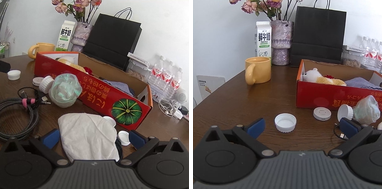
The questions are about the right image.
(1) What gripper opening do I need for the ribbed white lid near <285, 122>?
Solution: ~4.1 cm
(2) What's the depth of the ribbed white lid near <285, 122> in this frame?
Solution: ~21.3 cm
